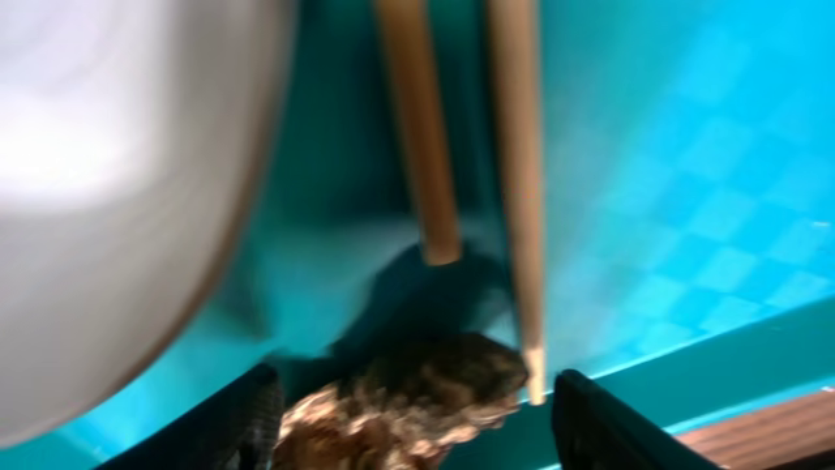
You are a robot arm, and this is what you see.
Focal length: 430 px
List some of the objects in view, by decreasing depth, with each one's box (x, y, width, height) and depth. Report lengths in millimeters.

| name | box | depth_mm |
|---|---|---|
| brown crumpled object | [273, 334, 254, 136] | 85 |
| wooden chopstick | [487, 0, 58, 405] | 68 |
| wooden chopstick | [376, 0, 86, 265] | 67 |

